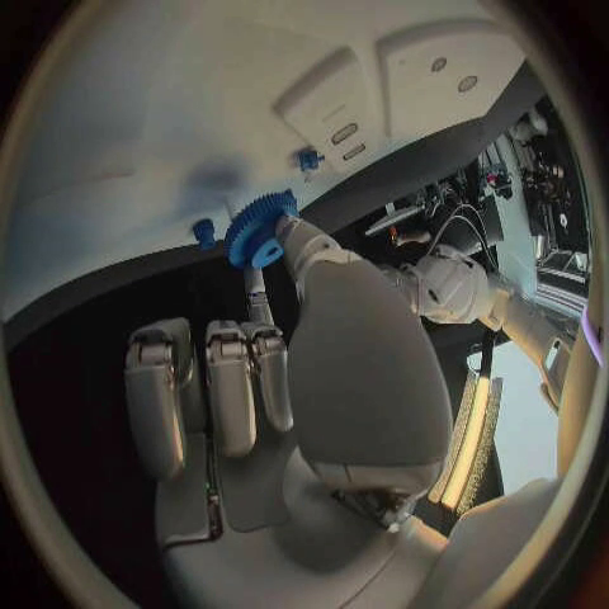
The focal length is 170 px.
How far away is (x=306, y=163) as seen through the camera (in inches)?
5.10

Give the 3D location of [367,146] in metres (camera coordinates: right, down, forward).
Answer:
(0.069, -0.128, 0.137)

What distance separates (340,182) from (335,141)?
11.7 centimetres

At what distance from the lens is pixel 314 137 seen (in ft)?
0.339

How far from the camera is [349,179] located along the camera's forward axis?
8.72 inches

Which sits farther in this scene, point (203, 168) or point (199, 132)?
point (203, 168)

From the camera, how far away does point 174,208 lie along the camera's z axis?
0.109 m

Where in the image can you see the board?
(141, 114)

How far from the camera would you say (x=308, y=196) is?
22.6 cm

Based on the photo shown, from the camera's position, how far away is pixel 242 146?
0.093 meters

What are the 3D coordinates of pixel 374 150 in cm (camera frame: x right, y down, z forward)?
(8.4, -13.8, 15.0)

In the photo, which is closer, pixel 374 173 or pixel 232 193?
pixel 232 193

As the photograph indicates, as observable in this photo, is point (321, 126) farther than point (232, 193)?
No

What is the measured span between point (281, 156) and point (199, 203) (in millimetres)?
77

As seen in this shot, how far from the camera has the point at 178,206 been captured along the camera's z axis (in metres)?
0.109

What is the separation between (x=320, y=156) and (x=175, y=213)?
0.133 metres

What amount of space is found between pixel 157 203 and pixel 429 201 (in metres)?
1.561

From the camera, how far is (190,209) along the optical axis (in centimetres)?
12.4
